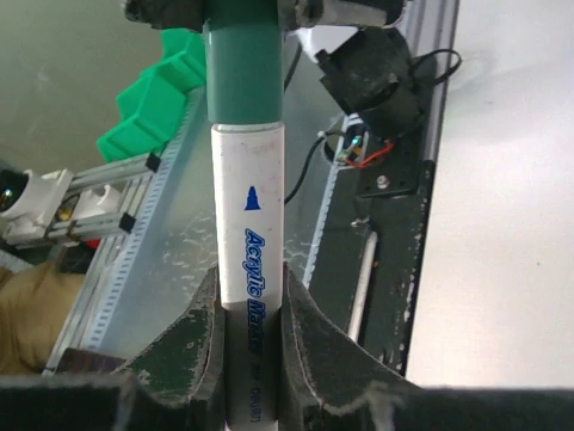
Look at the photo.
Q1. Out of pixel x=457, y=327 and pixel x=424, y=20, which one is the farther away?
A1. pixel x=424, y=20

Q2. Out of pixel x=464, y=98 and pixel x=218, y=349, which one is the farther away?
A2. pixel x=464, y=98

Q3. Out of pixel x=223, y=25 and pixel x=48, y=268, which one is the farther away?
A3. pixel x=48, y=268

